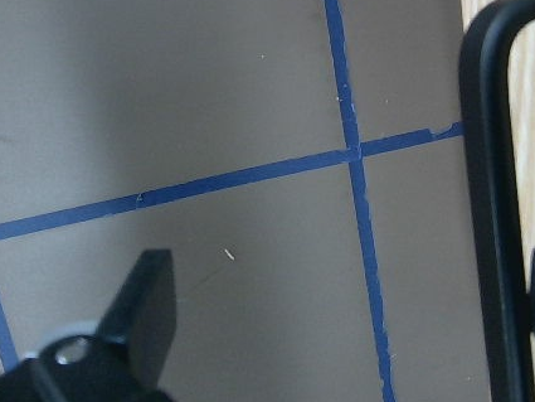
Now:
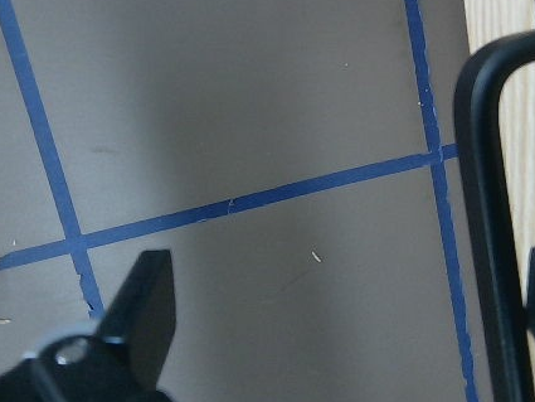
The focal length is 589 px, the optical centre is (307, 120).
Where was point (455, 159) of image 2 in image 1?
[375, 154]
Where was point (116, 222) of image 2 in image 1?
[15, 215]
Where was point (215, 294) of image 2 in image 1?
hidden
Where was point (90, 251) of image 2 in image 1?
out of view
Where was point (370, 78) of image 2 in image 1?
[287, 71]
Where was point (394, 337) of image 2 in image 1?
[311, 336]
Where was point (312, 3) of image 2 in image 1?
out of view
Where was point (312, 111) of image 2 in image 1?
[226, 103]
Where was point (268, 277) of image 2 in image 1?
[179, 275]
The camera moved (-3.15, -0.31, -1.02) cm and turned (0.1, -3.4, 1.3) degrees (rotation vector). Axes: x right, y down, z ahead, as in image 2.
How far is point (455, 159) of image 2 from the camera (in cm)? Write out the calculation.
In image 1: (375, 154)
Lens distortion: small
Without the rotation = (375, 154) rotated by (-0.1, 3.4, -1.3) degrees = (411, 153)
Shift in x = 411 - 455 = -44 px
Pixels from centre = 411 - 307 = 104 px
Depth = (focal length · move right - pixels from centre · move ahead) / shift = (589 · (-3.15) - 104 · (-1.02)) / (-44) = (-1855.35 - (-106.08)) / (-44) = -1749.27 / (-44) = 39.8 cm
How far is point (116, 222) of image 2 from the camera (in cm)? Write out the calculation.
In image 1: (15, 215)
Lens distortion: small
Without the rotation = (15, 215) rotated by (-0.1, 3.4, -1.3) degrees = (59, 220)
Shift in x = 59 - 116 = -57 px
Pixels from centre = 59 - 307 = -248 px
Depth = (focal length · move right - pixels from centre · move ahead) / shift = (589 · (-3.15) - (-248) · (-1.02)) / (-57) = (-1855.35 - 252.96) / (-57) = -2108.31 / (-57) = 37.0 cm
